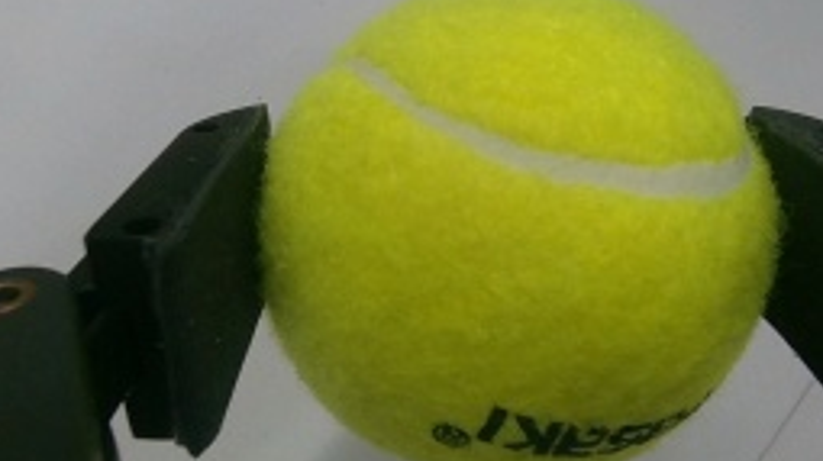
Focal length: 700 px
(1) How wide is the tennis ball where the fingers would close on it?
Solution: Approx. 68 mm.
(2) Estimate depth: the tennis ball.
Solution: Approx. 78 mm.
